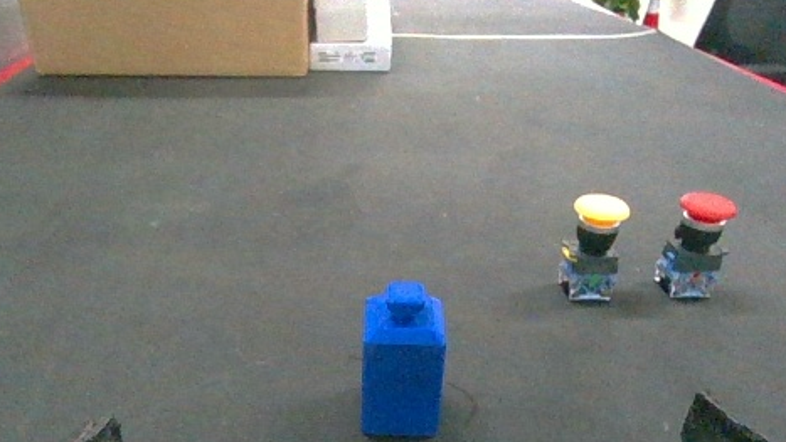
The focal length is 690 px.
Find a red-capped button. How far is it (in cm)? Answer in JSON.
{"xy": [706, 207], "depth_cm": 50.5}
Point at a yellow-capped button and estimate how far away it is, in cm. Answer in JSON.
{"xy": [598, 210], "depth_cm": 49.9}
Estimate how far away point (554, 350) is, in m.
0.480
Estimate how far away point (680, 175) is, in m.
0.779
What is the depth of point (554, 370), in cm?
46.2
